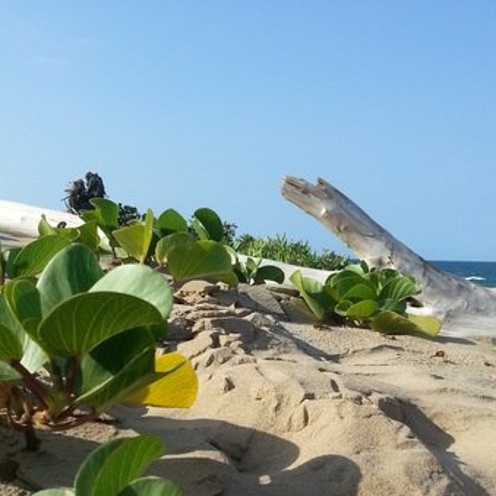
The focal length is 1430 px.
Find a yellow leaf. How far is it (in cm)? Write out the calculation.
Pixel: (166, 384)
Edges: (122, 403), (195, 372)
Apparent size = √((195 − 122)² + (403 − 372)²) = 79 px
Actual size ≈ 5.8 cm
Distance from the camera = focal length × actual size ÷ apparent size = 1430 × 5.8 ÷ 79 = 105.0 cm
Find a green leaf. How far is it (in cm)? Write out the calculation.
Pixel: (92, 321)
Edges: (37, 335), (155, 307)
Apparent size = √((155 − 37)² + (335 − 307)²) = 121 px
Actual size ≈ 8.4 cm
Distance from the camera = focal length × actual size ÷ apparent size = 1430 × 8.4 ÷ 121 = 99.3 cm
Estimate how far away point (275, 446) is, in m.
1.11
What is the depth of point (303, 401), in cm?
114.6
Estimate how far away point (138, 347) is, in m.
1.02
